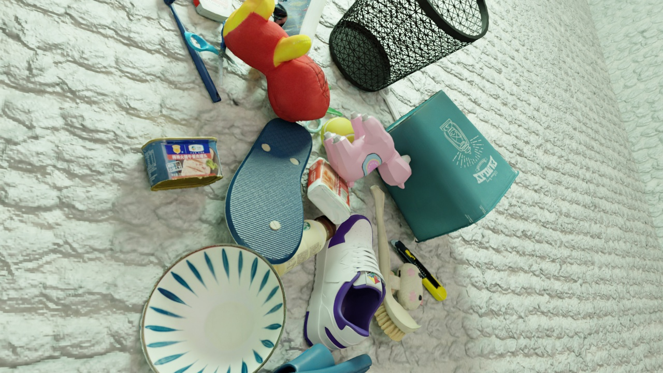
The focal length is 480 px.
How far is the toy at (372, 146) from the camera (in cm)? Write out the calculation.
Edge pixels: (351, 115), (403, 188)
Actual span across the view ~ 15.2 cm
Apparent span = sqrt((403 - 351)**2 + (188 - 115)**2) = 90 px
Depth = focal length * actual span / apparent span = 480 * 15.2 / 90 = 81.1 cm
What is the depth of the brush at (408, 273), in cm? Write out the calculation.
Edge pixels: (381, 190), (386, 335)
Actual span across the view ~ 25.3 cm
Apparent span = sqrt((386 - 381)**2 + (335 - 190)**2) = 145 px
Depth = focal length * actual span / apparent span = 480 * 25.3 / 145 = 83.8 cm
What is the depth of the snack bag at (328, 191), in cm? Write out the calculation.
Edge pixels: (308, 170), (350, 214)
Actual span across the view ~ 9.9 cm
Apparent span = sqrt((350 - 308)**2 + (214 - 170)**2) = 61 px
Depth = focal length * actual span / apparent span = 480 * 9.9 / 61 = 77.9 cm
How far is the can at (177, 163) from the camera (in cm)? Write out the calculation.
Edge pixels: (144, 162), (220, 162)
Actual span across the view ~ 10.2 cm
Apparent span = 220 - 144 = 76 px
Depth = focal length * actual span / apparent span = 480 * 10.2 / 76 = 64.4 cm
